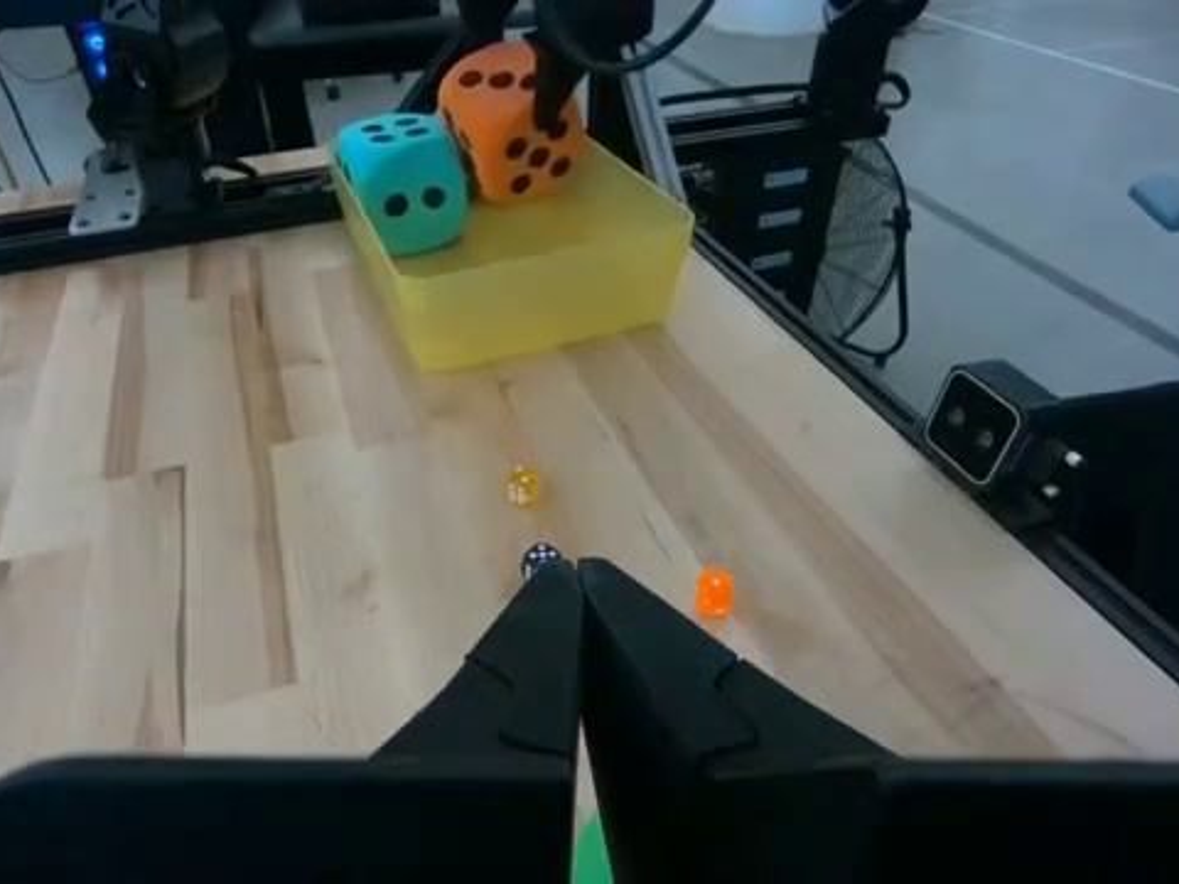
[request] To pick up the teal die at (406, 180), how wide is it across? Measure in m. Reply in plain English.
[reply] Approximately 0.082 meters.
[request] Which lies at a shorter distance from the camera: the orange-red die at (517, 124) or the yellow bin? Reply in plain English.
[reply] The yellow bin is closer to the camera.
[request] What distance separates the teal die at (406, 180) from the camera? Measure in m. Reply in plain English.
[reply] It's roughly 0.556 meters from the lens.
